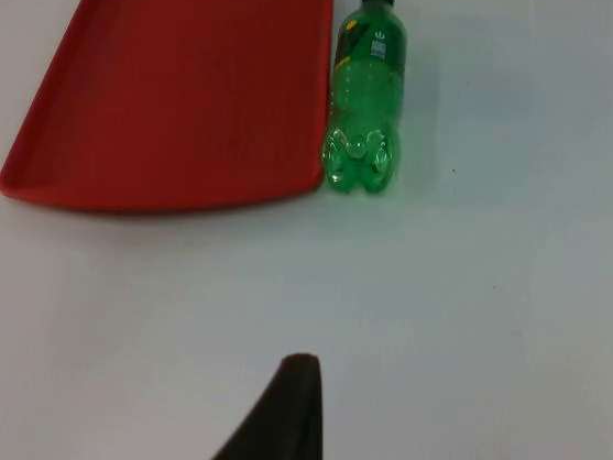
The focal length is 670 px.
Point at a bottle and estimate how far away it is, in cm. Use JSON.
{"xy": [367, 86], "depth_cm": 51.3}
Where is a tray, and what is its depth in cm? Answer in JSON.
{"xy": [176, 75], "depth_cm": 62.0}
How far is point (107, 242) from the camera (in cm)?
50.0
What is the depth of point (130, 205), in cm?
49.1
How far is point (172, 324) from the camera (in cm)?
45.0
